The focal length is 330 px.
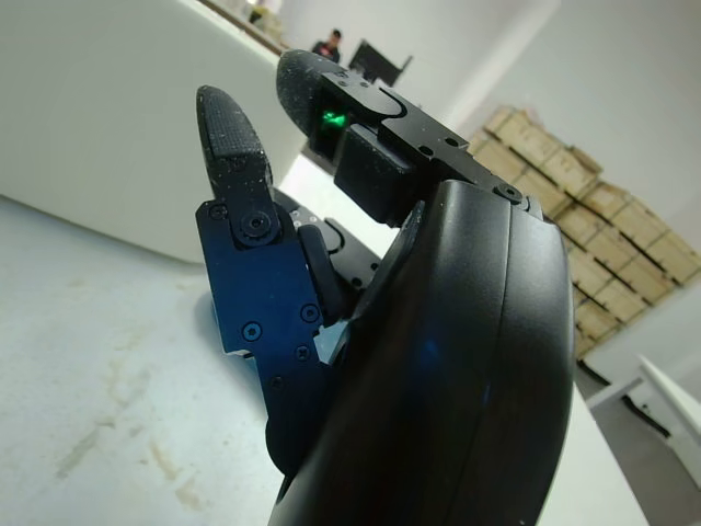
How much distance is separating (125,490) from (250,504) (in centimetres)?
5.0

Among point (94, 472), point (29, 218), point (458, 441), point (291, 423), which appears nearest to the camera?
point (458, 441)

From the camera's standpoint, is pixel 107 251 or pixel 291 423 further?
pixel 107 251

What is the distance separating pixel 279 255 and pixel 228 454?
123 mm

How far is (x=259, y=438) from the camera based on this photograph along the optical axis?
0.16 meters

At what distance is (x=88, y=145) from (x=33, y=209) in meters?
0.06

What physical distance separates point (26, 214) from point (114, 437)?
134 mm

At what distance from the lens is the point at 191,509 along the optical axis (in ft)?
0.42

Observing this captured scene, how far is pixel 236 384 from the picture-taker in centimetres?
17.5

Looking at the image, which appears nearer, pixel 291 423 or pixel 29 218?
pixel 291 423

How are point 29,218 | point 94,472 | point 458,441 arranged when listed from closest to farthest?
point 458,441 < point 94,472 < point 29,218

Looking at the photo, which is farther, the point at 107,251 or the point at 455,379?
the point at 107,251

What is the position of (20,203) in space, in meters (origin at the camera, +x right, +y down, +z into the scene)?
(-0.177, -0.030, 0.179)

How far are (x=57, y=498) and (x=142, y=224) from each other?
5.28 inches

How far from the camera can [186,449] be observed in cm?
14.2

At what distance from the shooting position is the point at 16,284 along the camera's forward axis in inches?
5.92

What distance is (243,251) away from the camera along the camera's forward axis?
0.07 m

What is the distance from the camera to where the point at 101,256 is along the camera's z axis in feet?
0.60

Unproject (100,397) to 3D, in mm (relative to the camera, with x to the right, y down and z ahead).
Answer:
(-101, 59, 138)

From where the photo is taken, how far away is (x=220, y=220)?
75 millimetres

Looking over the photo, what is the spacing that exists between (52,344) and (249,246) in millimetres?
131

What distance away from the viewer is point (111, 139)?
0.545ft

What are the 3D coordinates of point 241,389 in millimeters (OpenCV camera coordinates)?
(-52, 70, 174)
